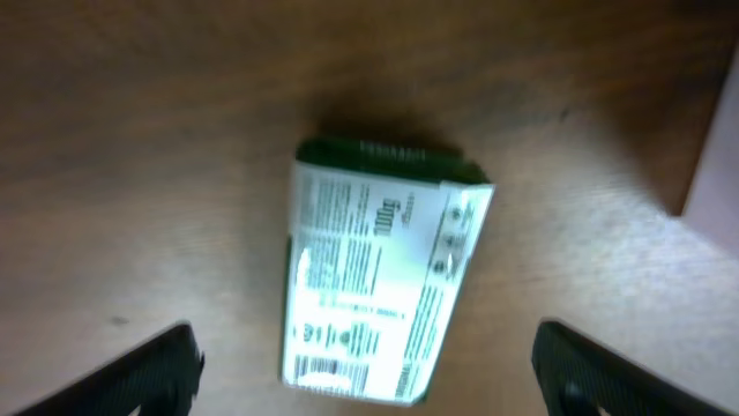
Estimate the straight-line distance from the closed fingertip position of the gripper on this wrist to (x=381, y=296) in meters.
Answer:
0.022

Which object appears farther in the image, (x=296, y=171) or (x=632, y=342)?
(x=632, y=342)

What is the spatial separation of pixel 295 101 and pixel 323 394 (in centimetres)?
13.7

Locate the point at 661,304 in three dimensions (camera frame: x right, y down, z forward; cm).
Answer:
(11.7, 3.9, 15.0)

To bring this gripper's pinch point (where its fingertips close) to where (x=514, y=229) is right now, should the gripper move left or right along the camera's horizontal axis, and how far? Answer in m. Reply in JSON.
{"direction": "right", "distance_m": 0.054}

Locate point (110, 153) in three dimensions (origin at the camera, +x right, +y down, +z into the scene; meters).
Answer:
(-0.092, -0.020, 0.131)

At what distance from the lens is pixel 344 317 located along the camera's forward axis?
0.120 m

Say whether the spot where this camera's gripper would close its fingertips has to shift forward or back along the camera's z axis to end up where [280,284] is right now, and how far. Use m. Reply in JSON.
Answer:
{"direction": "forward", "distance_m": 0.057}

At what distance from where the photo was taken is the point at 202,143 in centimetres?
12.8

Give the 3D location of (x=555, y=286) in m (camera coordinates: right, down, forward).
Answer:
(0.073, 0.031, 0.148)

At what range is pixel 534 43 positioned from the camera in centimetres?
11.1

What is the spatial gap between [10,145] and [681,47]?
0.221 meters

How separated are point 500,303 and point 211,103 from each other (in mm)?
131

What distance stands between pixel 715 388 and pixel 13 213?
0.306 metres

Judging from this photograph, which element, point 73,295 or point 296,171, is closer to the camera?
point 296,171

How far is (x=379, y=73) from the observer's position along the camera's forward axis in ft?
0.381

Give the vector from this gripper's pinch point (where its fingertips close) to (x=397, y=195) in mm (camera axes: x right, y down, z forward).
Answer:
(8, -37, 6)

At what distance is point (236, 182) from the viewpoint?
134 millimetres

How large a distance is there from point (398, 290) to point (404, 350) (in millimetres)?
25

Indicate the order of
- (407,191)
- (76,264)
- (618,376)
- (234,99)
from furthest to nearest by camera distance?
(76,264) > (234,99) > (407,191) > (618,376)

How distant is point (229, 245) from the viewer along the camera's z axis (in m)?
0.145

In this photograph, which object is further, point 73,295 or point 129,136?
point 73,295

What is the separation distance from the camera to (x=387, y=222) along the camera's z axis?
0.105m

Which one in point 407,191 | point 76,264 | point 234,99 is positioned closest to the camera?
point 407,191

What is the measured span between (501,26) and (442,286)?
79mm

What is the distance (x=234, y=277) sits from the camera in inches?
5.98

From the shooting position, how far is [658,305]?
0.150 metres
